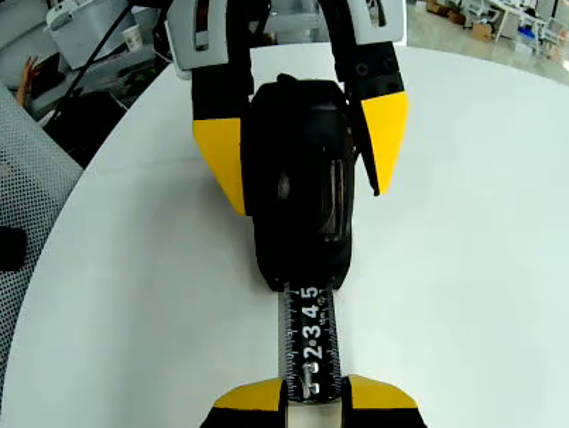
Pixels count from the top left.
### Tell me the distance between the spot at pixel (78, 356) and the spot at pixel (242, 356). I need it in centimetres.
They're about 10.8 centimetres apart.

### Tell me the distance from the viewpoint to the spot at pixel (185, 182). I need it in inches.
Around 8.7 inches.

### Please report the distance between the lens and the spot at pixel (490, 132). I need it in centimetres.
23.0 centimetres, roughly.

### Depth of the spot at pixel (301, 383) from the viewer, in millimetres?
110 millimetres.

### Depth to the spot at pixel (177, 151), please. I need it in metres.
The camera is 0.255 metres from the spot at pixel (177, 151).

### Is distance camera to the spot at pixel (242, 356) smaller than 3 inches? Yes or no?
no

